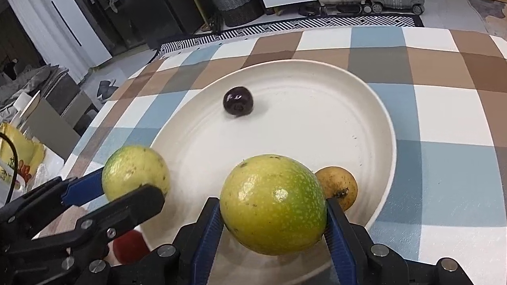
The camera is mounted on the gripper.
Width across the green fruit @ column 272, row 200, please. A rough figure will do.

about 5 centimeters

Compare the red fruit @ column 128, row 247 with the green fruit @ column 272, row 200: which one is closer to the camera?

the green fruit

